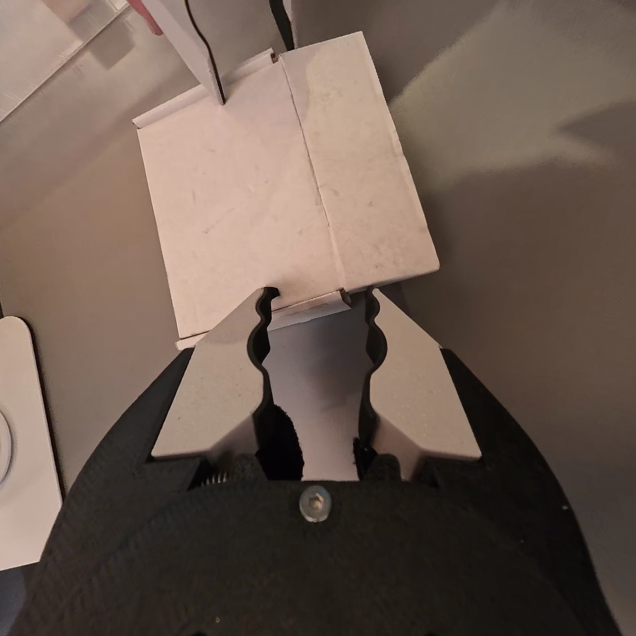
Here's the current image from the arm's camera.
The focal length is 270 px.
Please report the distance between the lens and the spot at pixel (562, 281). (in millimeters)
The distance from the camera to the spot at pixel (562, 281) is 162 millimeters.
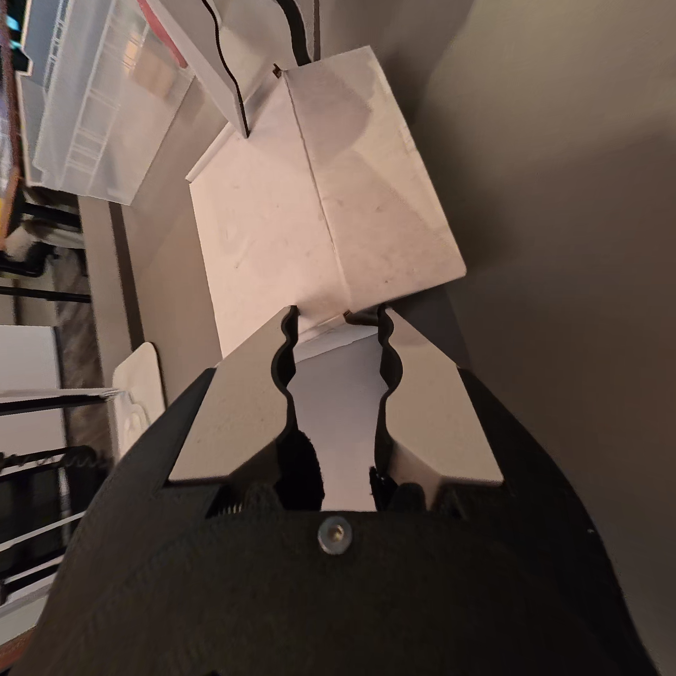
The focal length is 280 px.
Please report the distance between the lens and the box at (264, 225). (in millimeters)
The distance from the camera to the box at (264, 225) is 166 millimeters.
